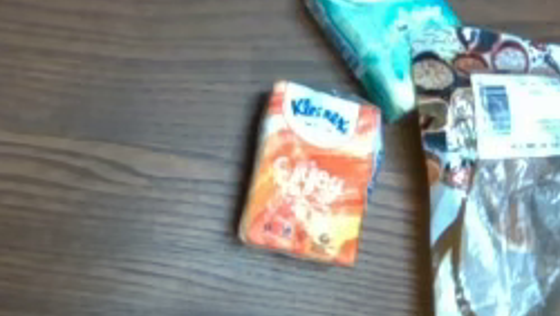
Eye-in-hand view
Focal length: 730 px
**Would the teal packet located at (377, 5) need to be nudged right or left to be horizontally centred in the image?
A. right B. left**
B

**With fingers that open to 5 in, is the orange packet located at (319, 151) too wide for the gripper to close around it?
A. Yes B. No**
B

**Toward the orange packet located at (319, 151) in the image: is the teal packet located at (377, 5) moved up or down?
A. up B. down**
B

